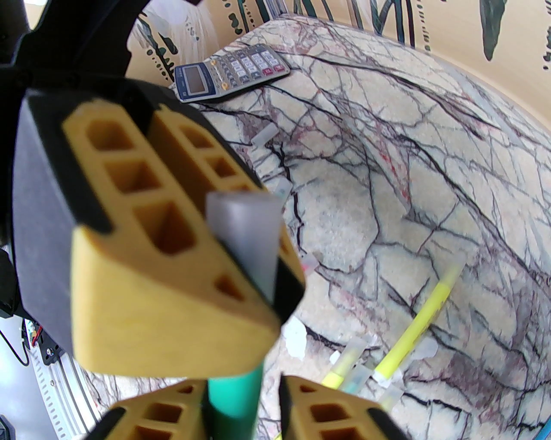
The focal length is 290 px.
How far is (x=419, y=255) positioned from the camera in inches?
8.98

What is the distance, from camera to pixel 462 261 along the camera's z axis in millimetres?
207

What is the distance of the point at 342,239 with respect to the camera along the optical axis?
26.3 centimetres

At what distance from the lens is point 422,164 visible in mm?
265

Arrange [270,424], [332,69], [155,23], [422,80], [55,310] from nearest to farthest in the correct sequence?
1. [55,310]
2. [270,424]
3. [422,80]
4. [332,69]
5. [155,23]

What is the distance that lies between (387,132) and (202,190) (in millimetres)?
304

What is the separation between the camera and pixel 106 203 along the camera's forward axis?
0.130ft

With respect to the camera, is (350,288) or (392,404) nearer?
(392,404)

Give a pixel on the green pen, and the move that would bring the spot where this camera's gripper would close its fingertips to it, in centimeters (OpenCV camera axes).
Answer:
(234, 400), offset (-0.6, -0.2, -2.4)

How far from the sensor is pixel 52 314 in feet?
0.147

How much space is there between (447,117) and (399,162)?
0.113m

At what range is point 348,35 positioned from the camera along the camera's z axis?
418mm

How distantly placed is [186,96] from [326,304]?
1.128ft

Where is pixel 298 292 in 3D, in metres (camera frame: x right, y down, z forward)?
(0.012, 0.016, 0.066)

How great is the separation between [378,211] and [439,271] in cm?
8.6

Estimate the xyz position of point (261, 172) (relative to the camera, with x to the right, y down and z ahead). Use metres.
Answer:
(0.016, -0.058, 0.333)

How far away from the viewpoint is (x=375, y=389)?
0.190 meters

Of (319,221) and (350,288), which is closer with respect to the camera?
(350,288)
